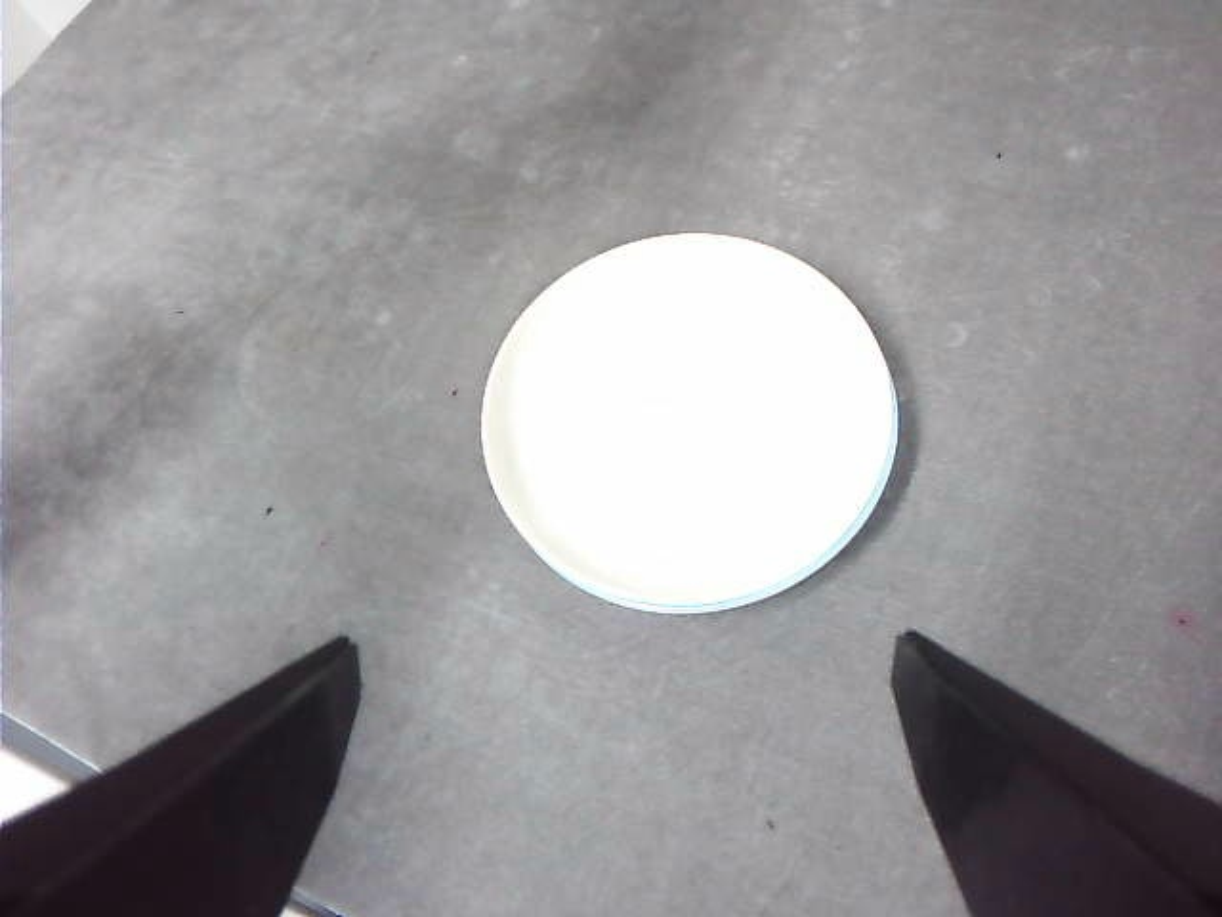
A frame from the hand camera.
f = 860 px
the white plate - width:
20cm.
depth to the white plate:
45cm.
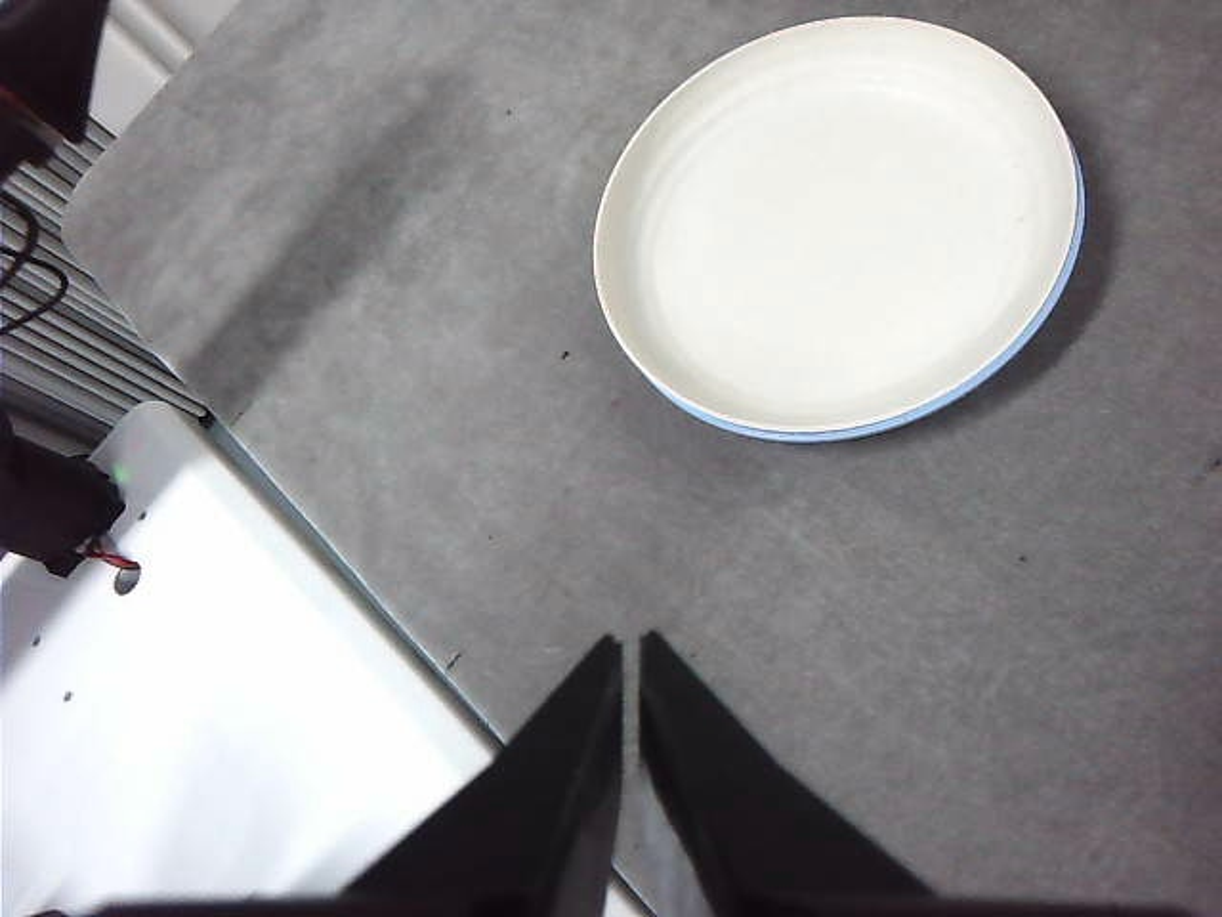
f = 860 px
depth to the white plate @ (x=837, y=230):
39cm.
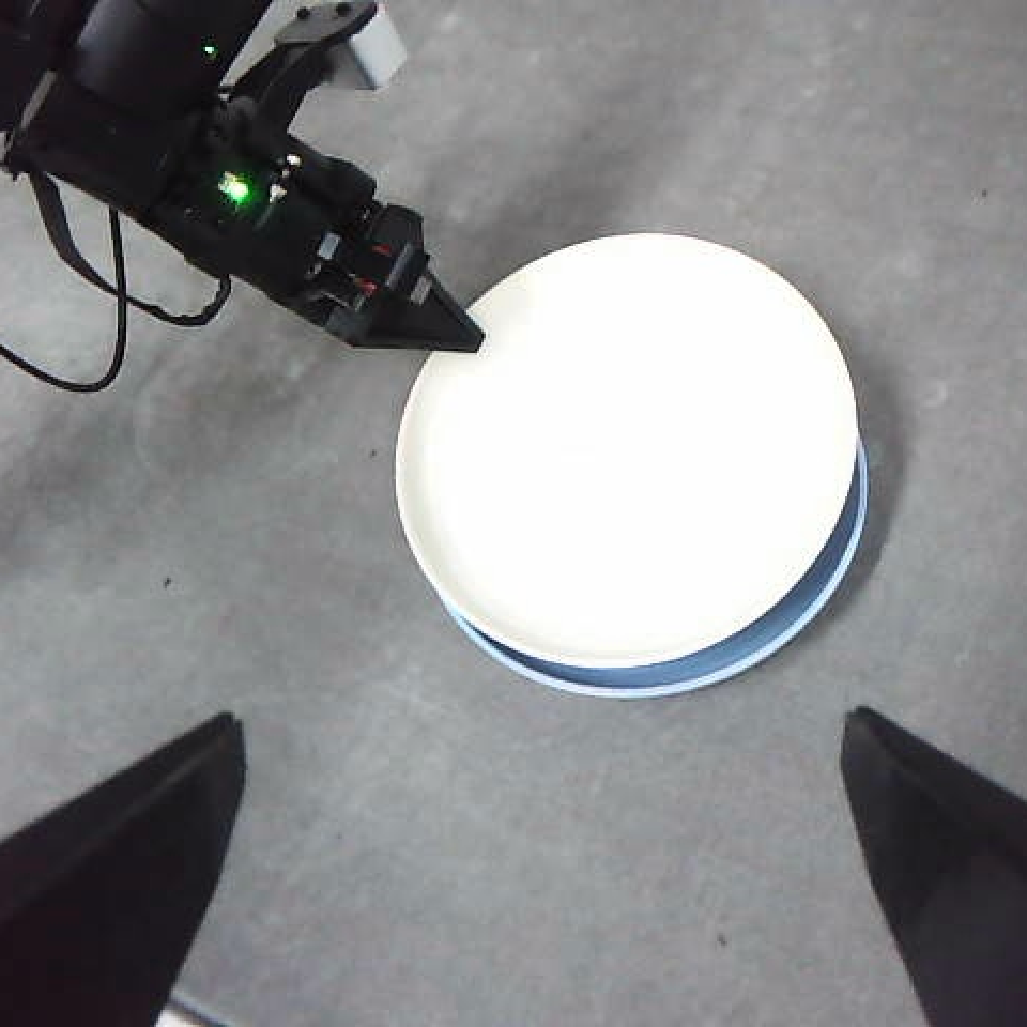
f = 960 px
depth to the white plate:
43cm.
